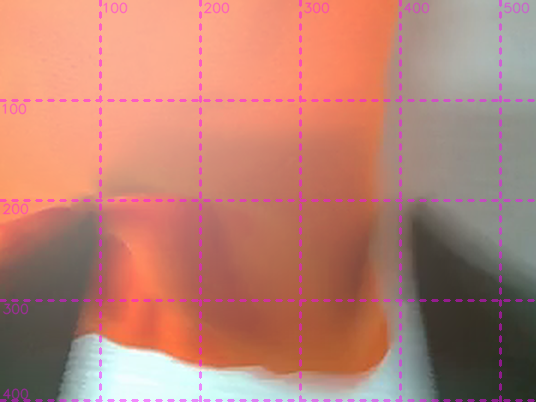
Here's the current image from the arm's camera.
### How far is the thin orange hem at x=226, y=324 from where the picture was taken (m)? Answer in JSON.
{"result_m": 0.192}

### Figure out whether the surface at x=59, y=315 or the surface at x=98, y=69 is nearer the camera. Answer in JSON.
{"result": "surface at x=59, y=315"}

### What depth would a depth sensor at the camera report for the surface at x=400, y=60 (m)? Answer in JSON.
{"result_m": 0.163}

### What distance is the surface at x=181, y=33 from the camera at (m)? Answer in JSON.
{"result_m": 0.166}

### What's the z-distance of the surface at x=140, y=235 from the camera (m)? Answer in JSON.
{"result_m": 0.190}

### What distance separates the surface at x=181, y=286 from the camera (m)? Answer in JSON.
{"result_m": 0.189}

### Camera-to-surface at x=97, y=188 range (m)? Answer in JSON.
{"result_m": 0.197}

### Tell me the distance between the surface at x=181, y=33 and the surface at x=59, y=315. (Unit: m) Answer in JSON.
{"result_m": 0.082}

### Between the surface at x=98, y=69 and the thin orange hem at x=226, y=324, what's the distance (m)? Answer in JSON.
{"result_m": 0.074}

